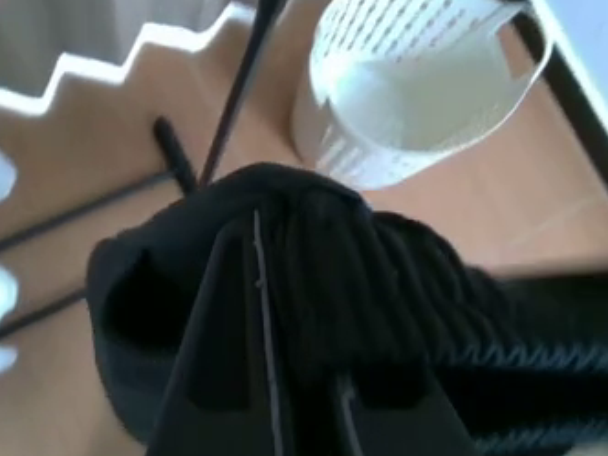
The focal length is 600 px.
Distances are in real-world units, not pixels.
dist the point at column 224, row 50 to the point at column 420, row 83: 45.1 centimetres
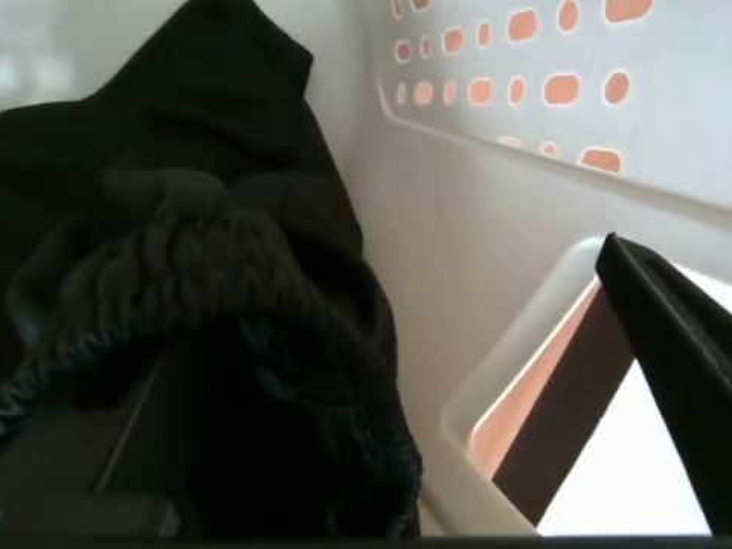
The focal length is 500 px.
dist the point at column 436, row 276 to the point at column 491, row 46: 14.0 centimetres
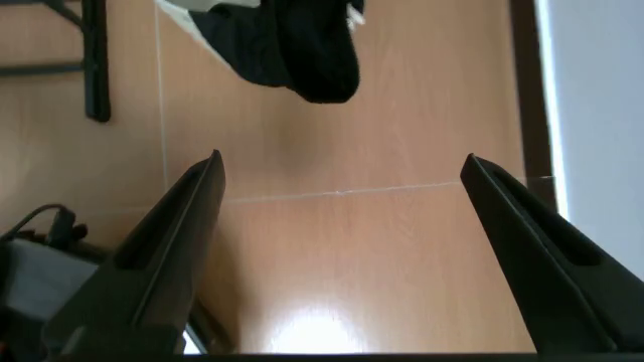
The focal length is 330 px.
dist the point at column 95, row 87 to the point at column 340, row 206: 59.8 centimetres
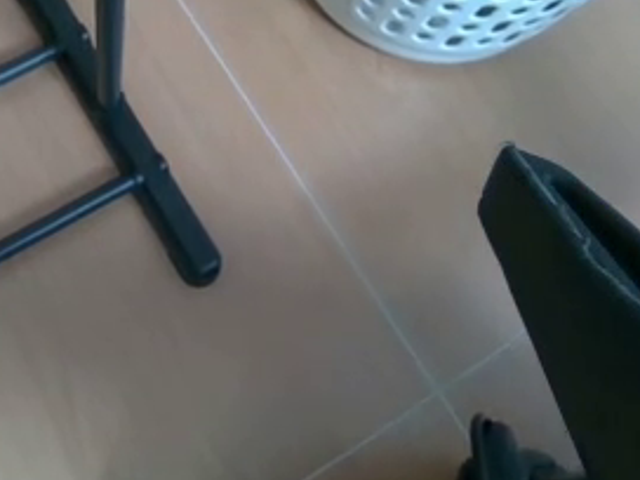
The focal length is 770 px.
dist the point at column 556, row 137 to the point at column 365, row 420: 37.1 centimetres
